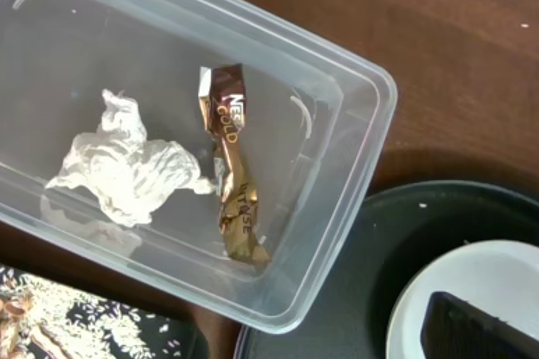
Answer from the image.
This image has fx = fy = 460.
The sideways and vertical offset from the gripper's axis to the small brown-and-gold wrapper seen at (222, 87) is 1.2 cm to the right and 3.1 cm down.
